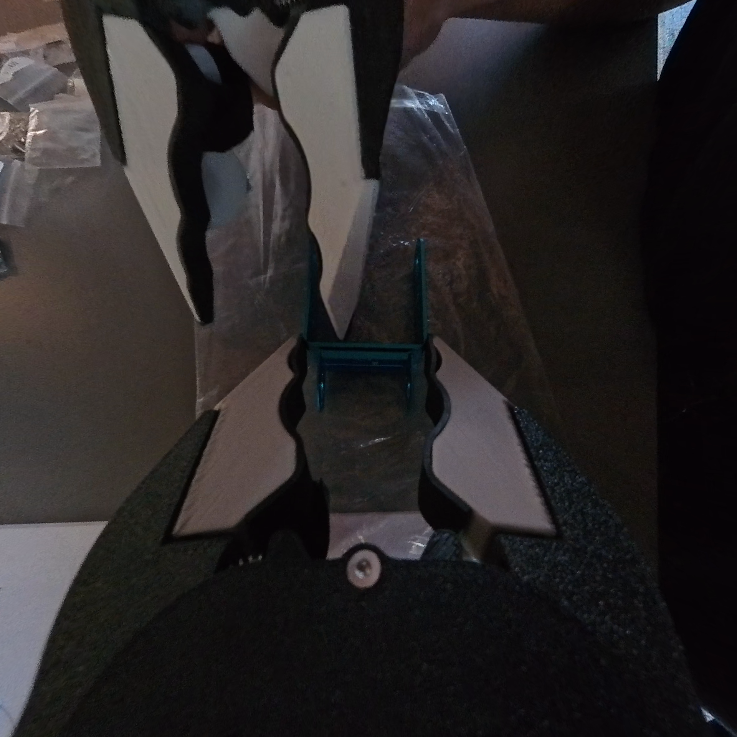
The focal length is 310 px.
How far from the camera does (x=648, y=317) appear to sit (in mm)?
168

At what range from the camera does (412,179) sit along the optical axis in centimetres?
19.3

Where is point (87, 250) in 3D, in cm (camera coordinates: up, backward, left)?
(6.8, -17.8, 16.2)

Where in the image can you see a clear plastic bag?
(458, 247)

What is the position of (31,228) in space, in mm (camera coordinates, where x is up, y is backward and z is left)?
(82, -182, 198)

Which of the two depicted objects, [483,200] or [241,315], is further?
[483,200]

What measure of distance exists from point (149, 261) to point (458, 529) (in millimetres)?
205

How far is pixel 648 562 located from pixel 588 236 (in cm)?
17.0

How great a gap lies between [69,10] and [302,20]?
3.02 inches

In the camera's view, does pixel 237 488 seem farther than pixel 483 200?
No

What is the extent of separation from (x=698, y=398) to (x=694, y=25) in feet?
0.726

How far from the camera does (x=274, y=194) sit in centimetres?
18.9

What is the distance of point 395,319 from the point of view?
167mm

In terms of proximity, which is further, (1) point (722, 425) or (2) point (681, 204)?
(2) point (681, 204)

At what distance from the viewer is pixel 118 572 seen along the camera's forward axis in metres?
0.054

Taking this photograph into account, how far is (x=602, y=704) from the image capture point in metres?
0.039

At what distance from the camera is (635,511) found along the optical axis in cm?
14.1

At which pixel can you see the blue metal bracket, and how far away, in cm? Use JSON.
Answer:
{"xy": [362, 351], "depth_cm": 14.0}

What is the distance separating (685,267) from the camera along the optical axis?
155 millimetres
